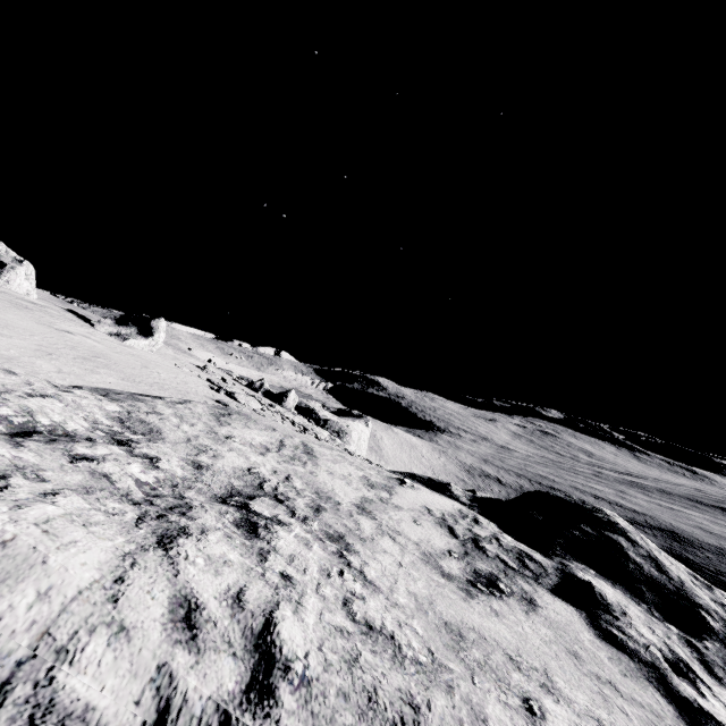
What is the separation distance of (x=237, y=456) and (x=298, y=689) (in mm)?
5495

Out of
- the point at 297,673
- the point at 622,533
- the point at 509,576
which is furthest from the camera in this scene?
the point at 622,533

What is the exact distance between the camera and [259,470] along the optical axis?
791cm

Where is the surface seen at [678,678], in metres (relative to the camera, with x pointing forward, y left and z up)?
(6.57, -5.72, -5.72)

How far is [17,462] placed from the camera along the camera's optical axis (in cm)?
400

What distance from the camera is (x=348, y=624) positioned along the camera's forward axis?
4.31 m

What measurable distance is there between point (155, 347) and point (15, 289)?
7.09 metres

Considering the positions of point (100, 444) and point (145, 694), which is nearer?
point (145, 694)

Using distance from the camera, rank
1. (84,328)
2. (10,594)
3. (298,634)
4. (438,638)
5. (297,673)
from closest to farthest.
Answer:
1. (10,594)
2. (297,673)
3. (298,634)
4. (438,638)
5. (84,328)

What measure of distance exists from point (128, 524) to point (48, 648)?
1.46 metres

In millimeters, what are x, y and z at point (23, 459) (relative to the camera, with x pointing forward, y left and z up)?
(4105, 3842, -1097)

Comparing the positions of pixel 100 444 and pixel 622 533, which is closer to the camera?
pixel 100 444

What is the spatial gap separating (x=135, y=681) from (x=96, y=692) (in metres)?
0.26

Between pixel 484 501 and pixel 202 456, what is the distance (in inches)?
389

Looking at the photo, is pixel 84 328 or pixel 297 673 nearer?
pixel 297 673

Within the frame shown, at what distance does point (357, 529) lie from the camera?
7.18 metres

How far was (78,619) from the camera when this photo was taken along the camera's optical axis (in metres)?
2.74

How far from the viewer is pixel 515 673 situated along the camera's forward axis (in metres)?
4.95

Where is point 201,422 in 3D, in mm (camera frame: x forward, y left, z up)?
(9625, 4286, -1579)

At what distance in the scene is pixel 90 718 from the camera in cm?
250

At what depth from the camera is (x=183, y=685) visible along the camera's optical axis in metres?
2.85

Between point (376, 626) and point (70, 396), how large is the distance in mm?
7155

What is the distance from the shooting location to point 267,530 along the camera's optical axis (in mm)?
5348
